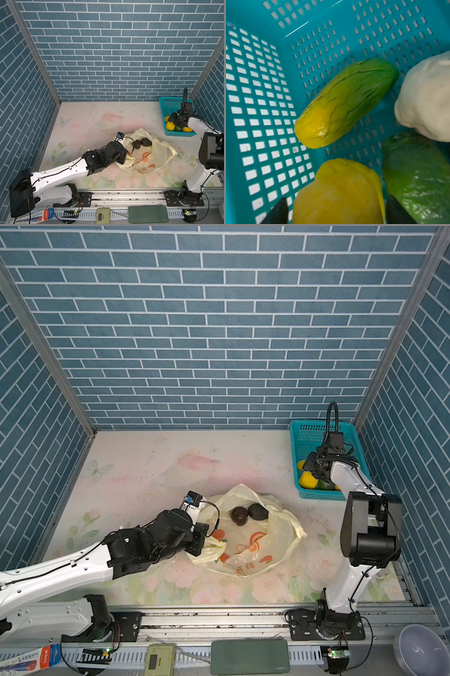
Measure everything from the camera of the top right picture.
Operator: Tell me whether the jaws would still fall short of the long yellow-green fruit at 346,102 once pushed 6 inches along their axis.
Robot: No.
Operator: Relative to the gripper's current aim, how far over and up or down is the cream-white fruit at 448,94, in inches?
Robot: 3.2 inches right and 2.1 inches up.
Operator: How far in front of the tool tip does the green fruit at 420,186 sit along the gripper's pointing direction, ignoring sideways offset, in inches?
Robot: Approximately 0.7 inches.
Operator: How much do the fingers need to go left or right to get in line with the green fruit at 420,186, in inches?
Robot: 2.6 inches right.
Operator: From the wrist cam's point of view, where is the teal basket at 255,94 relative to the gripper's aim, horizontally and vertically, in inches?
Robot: 3.1 inches left and 1.5 inches up.
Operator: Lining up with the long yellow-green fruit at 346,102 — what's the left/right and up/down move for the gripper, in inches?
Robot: 0.5 inches right and 1.4 inches up.
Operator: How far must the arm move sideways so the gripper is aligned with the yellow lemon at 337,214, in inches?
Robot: 0.1 inches right.
